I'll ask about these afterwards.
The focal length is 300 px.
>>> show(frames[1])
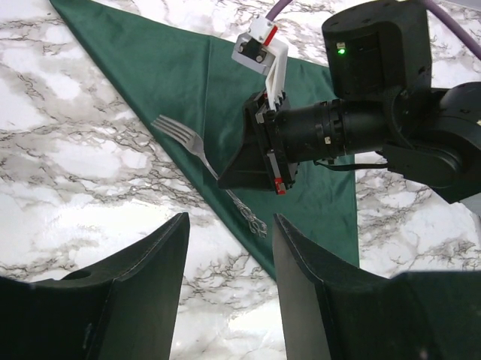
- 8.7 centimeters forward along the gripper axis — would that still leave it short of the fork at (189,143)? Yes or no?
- yes
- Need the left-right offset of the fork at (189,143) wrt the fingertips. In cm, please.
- 6.3 centimeters to the left
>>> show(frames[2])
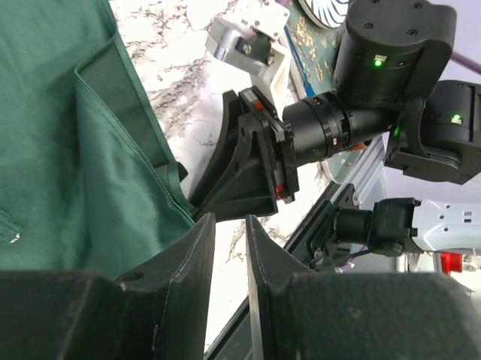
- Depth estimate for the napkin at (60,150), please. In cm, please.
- 21.5 centimeters
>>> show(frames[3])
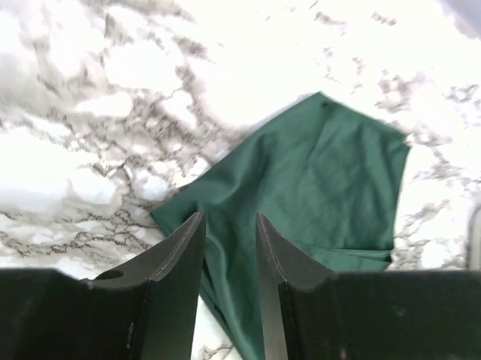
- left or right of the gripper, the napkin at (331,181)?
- right
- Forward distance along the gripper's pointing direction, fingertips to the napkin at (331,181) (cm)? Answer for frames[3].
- 13.5 centimeters
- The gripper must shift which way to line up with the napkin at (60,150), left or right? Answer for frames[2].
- left
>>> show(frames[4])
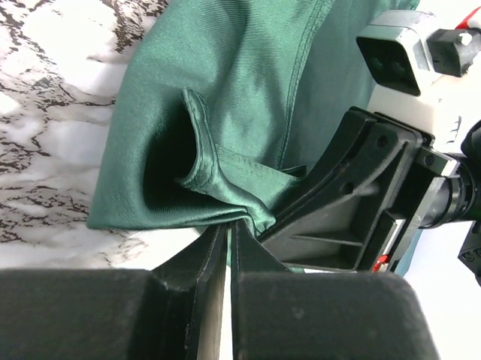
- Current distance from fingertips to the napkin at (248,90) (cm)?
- 7.1 centimeters
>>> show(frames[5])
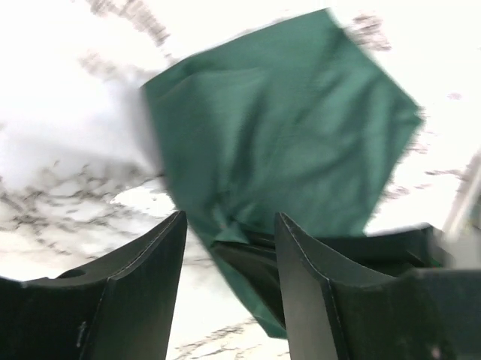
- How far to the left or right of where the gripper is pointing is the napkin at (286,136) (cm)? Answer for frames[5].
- 4.0 centimeters to the right
